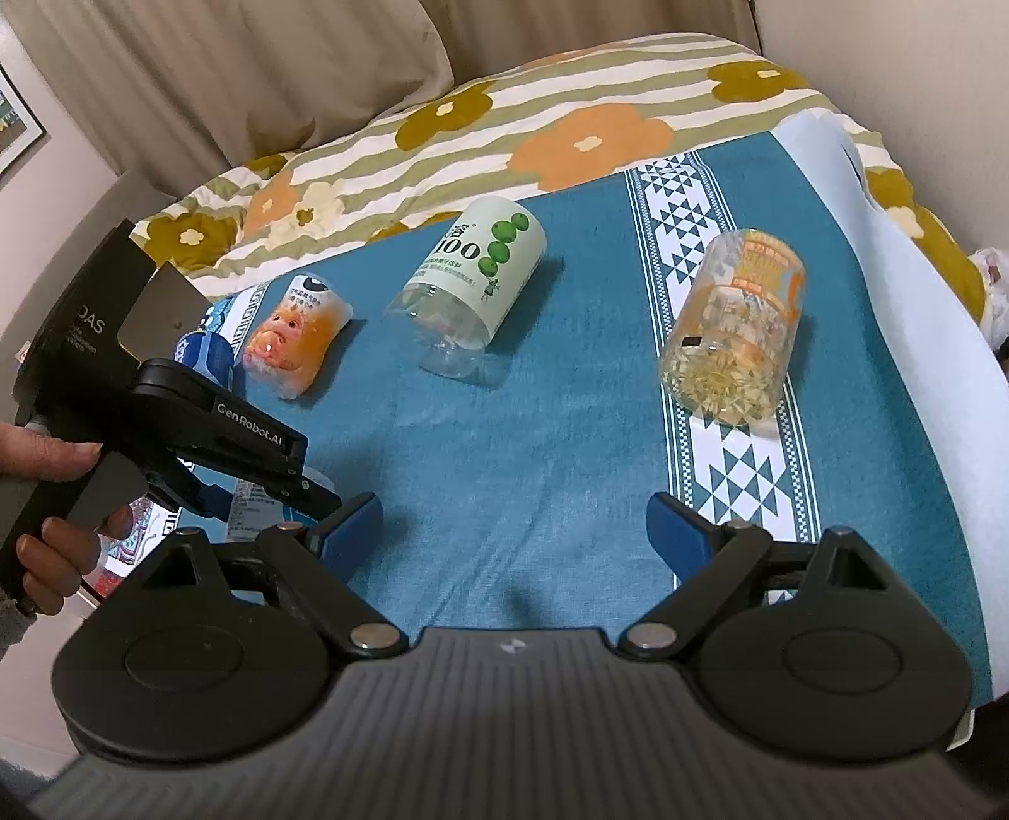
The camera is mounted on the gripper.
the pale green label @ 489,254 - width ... 6 centimeters
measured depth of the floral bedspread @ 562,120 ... 82 centimeters
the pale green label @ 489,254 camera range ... 27 centimeters
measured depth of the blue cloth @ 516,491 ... 25 centimeters
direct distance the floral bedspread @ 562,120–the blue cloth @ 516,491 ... 82 centimeters
